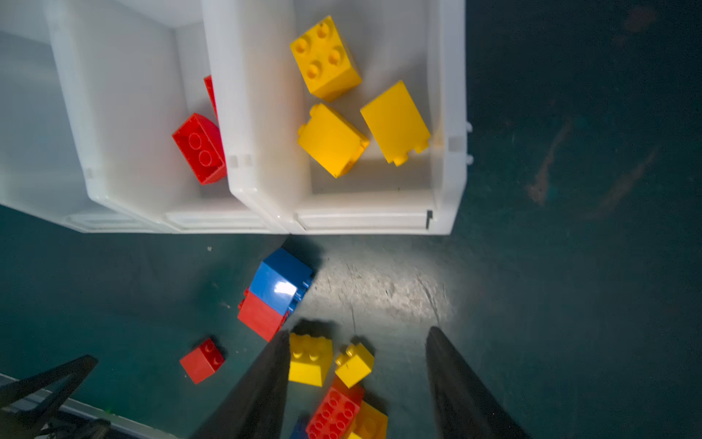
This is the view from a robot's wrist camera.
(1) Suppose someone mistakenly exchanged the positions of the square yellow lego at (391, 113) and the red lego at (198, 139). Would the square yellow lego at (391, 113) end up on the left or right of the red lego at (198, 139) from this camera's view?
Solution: left
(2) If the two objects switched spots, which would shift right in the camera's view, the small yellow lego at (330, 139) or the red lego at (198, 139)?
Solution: the red lego
